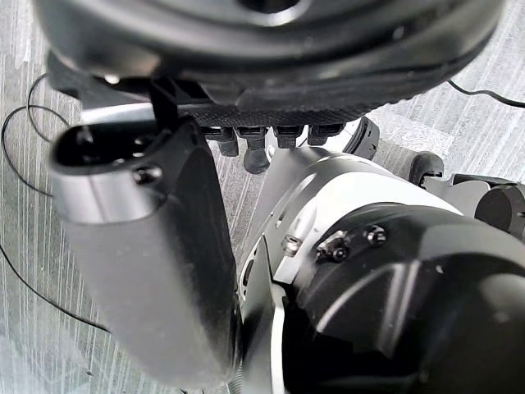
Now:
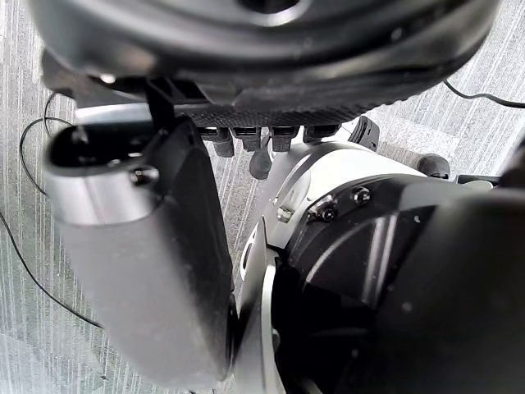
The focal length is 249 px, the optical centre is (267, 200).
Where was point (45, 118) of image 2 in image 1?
[29, 106]
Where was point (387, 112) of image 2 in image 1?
[384, 108]
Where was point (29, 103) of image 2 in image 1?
[12, 89]
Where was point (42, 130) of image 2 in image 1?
[25, 119]
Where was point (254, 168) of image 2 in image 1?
[248, 162]
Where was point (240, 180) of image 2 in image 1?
[234, 175]
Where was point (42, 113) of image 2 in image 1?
[25, 101]
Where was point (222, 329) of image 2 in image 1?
on the gripper
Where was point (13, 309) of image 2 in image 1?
out of view
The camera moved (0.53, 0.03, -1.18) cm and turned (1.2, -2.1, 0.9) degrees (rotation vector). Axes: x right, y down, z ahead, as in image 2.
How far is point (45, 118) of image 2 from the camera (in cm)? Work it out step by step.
Match in image 1: (29, 106)
Lens distortion: small
With the camera's turn undone = (29, 106) rotated by (-1.2, 2.1, -0.9) degrees = (46, 118)
Parallax in x = 46 - 45 = 1 px, too small to triangulate
Depth by eye: about 67.2 cm
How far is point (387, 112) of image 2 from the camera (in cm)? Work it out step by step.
Match in image 1: (384, 108)
Lens distortion: small
With the camera's turn undone = (384, 108) rotated by (-1.2, 2.1, -0.9) degrees = (393, 110)
Parallax in x = 393 - 387 = 6 px, too small to triangulate
Depth by eye: about 58.3 cm
